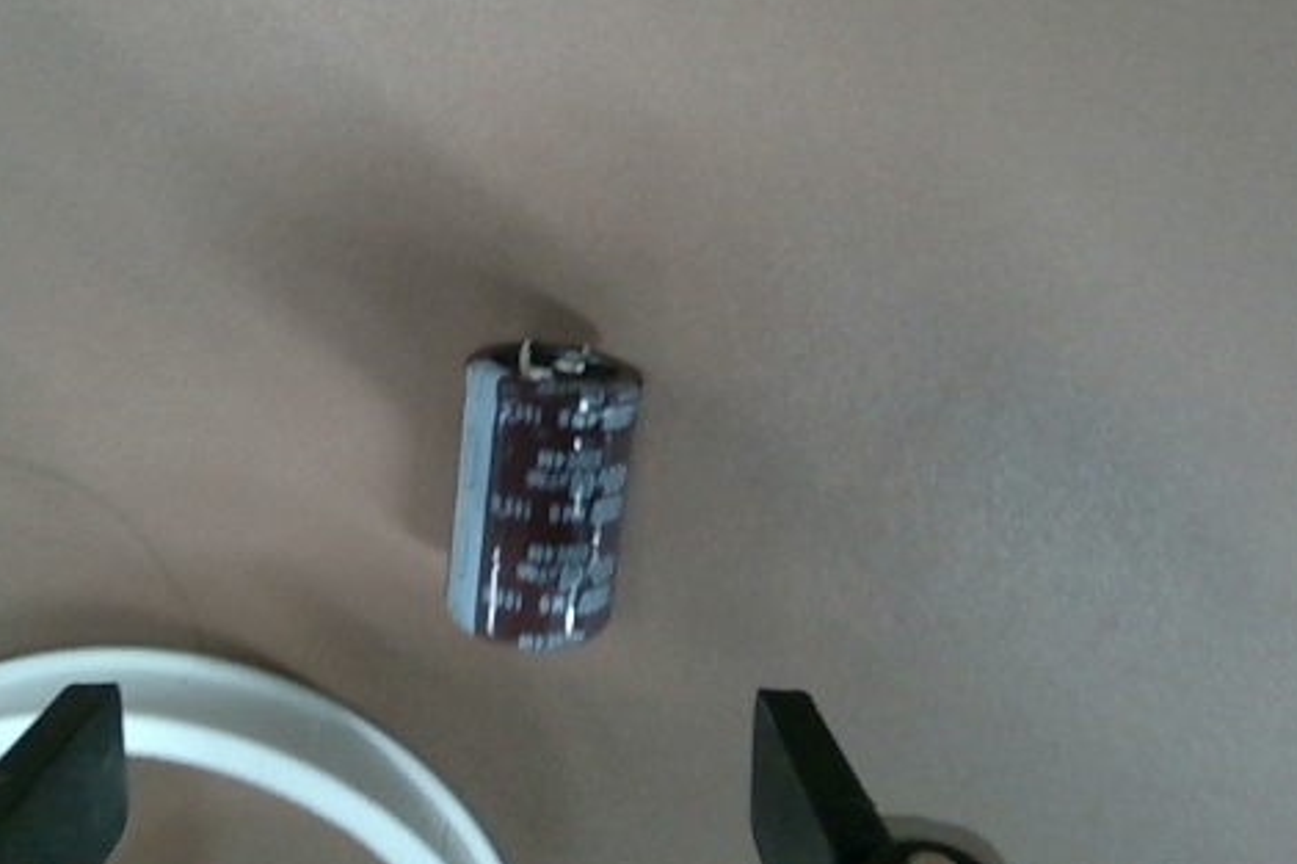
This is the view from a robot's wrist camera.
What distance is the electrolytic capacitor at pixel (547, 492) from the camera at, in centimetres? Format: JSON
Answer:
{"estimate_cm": 17.4}
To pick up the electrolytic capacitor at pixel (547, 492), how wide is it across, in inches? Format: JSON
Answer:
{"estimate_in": 1.1}
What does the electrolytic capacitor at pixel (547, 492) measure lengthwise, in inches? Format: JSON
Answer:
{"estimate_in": 2.1}
